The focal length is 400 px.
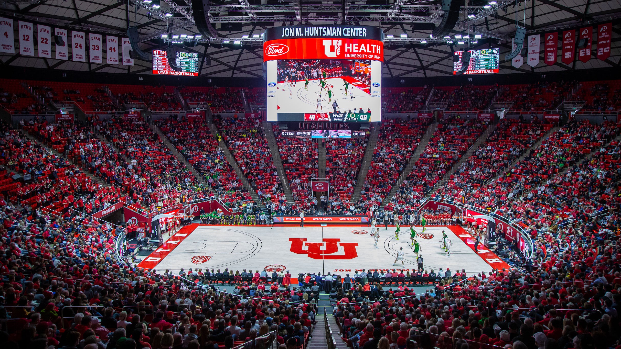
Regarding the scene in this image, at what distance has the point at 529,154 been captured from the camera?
33938mm

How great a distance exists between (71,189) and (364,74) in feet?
68.6

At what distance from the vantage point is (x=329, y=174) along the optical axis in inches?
1540

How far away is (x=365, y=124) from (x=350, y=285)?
13806 millimetres

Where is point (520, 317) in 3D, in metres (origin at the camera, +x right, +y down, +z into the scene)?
(4.81, 3.29, 9.13)

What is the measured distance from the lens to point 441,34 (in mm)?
21234

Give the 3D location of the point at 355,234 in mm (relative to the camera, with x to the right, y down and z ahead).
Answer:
(3317, 4460, 29391)

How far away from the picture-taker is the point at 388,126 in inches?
1828

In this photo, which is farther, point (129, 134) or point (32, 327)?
point (129, 134)

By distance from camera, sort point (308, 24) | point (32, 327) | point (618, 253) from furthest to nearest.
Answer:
point (308, 24) > point (618, 253) > point (32, 327)

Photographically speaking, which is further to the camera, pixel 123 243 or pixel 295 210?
pixel 295 210

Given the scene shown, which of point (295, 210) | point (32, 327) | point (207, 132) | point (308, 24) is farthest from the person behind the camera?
point (207, 132)

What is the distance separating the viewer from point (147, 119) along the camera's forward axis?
43.9m

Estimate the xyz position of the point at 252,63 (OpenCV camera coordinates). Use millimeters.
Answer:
(-6830, -13030, 46688)

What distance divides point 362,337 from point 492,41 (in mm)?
38956

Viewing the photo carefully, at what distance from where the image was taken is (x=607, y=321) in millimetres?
6875

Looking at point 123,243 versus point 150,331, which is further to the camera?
point 123,243

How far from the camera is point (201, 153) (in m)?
39.6

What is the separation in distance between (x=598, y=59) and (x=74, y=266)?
4460 centimetres

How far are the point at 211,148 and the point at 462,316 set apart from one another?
33.7m

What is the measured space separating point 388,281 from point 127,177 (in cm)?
2170

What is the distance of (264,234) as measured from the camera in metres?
29.4

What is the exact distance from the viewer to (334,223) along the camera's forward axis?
32906 mm
